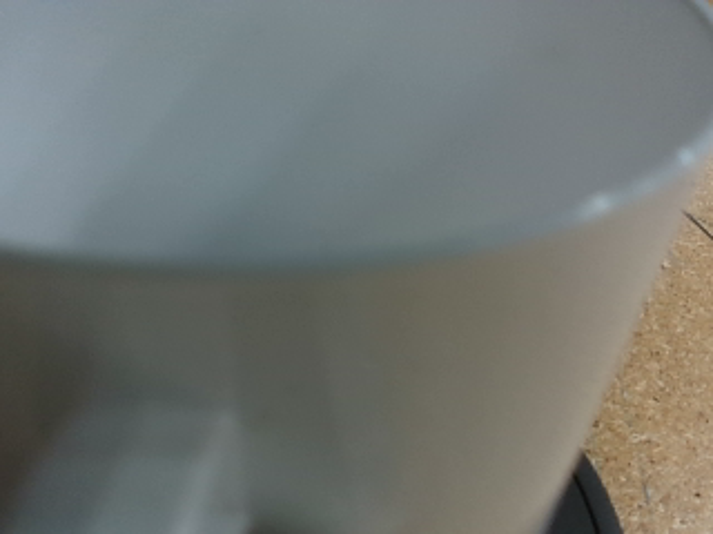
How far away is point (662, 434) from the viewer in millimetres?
180

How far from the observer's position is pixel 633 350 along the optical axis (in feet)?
0.67

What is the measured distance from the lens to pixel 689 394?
0.19 metres

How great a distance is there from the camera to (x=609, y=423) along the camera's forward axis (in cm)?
18.0

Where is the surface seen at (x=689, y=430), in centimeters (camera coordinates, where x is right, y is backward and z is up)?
(8.5, -18.2, -4.4)

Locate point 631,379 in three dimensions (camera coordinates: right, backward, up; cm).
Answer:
(7.5, -19.4, -3.2)

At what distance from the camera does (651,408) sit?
187mm

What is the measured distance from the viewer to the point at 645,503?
16.2 cm

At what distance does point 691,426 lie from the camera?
183 mm

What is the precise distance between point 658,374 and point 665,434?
22 millimetres

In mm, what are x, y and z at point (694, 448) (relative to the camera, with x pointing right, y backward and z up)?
(84, -177, -47)

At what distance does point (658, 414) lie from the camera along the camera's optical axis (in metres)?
0.18

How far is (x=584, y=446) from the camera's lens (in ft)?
0.57
